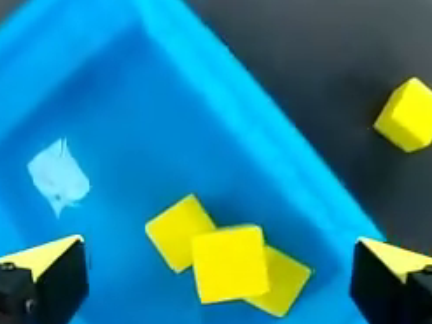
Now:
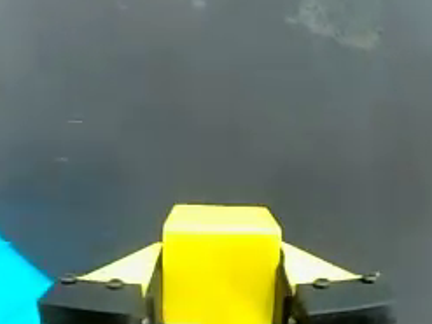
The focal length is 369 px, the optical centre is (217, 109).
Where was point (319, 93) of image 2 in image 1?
[427, 34]
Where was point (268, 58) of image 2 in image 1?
[402, 3]
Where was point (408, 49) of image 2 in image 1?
out of view
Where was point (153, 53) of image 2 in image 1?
out of view
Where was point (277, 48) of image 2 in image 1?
[407, 0]
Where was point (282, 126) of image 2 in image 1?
[404, 43]
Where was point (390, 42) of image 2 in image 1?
out of view
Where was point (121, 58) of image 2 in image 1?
out of view
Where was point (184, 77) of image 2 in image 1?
out of view
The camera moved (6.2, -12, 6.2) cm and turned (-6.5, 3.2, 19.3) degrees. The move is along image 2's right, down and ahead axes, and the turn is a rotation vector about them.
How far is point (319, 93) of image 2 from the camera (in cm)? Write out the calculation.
In image 1: (427, 34)
Lens distortion: too large to triangulate
Depth by eye ≈ 17.2 cm
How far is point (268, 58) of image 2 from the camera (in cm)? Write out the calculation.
In image 1: (402, 3)
Lens distortion: too large to triangulate
Depth by eye ≈ 17.5 cm
